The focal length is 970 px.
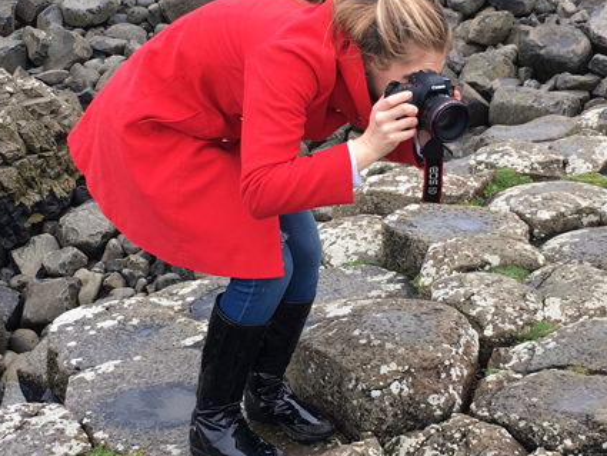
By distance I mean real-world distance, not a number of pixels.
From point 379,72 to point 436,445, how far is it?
1.26m

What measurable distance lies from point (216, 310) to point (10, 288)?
362 centimetres

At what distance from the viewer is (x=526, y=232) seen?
14.7 ft

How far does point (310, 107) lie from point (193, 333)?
1.75 metres

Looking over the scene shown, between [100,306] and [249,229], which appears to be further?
[100,306]

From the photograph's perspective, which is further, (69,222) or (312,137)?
(69,222)

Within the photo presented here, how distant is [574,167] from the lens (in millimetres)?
5302

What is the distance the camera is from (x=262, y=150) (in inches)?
94.6

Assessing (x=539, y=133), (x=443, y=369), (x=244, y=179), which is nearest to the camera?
(x=244, y=179)

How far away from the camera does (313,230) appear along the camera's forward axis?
3.06 meters

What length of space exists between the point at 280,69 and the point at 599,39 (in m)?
6.31

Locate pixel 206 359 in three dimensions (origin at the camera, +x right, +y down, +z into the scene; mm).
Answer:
(-302, 409, 3022)

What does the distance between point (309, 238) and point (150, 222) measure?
0.52 meters

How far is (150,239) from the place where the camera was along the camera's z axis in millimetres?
2811

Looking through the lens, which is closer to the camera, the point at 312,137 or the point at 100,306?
the point at 312,137

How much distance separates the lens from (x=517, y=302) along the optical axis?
12.2ft

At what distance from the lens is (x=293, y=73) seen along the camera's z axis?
2.44 m

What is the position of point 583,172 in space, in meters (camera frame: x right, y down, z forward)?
(1.52, -0.30, 5.27)

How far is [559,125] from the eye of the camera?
20.2 ft

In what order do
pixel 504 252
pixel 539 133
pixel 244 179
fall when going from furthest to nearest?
pixel 539 133
pixel 504 252
pixel 244 179

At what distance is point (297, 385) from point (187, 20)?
1.39 metres

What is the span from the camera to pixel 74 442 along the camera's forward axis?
3.51 metres

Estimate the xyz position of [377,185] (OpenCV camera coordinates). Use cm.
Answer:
(40, -23, 517)
